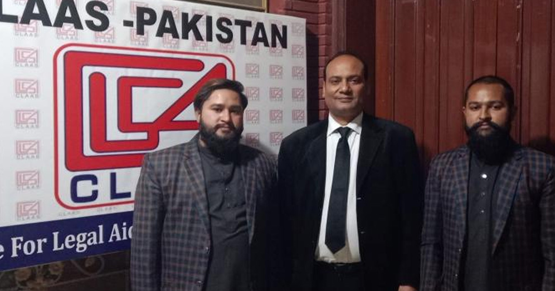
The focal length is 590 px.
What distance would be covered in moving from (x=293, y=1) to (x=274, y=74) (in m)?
0.60

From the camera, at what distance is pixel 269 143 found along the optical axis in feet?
11.1

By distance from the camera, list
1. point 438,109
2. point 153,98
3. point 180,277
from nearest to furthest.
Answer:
point 180,277
point 153,98
point 438,109

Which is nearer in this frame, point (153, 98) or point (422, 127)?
point (153, 98)

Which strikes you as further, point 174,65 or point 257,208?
point 174,65

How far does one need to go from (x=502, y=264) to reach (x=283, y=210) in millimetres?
1000

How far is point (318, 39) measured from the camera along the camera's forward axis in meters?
3.85

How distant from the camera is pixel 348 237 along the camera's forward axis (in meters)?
2.66

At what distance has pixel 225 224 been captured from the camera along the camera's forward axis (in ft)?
8.09

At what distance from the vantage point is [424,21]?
141 inches

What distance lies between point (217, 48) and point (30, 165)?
1.12 metres

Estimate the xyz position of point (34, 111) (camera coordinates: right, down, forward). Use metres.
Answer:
(-1.03, -0.15, 2.54)

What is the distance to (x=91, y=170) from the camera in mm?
2738

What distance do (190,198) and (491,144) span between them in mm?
1253

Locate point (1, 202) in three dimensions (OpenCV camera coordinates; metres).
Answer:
(-1.14, 0.23, 2.48)

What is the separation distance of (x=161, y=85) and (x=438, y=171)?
1.39m

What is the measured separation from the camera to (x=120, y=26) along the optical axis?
9.18ft

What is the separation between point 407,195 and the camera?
2.71 meters

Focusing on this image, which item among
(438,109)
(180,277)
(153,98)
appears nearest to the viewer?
(180,277)

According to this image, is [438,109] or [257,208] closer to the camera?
[257,208]

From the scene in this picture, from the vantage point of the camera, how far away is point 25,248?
2562mm

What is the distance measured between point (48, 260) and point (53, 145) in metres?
0.51

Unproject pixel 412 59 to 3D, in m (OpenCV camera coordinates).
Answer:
(0.84, -0.53, 3.65)
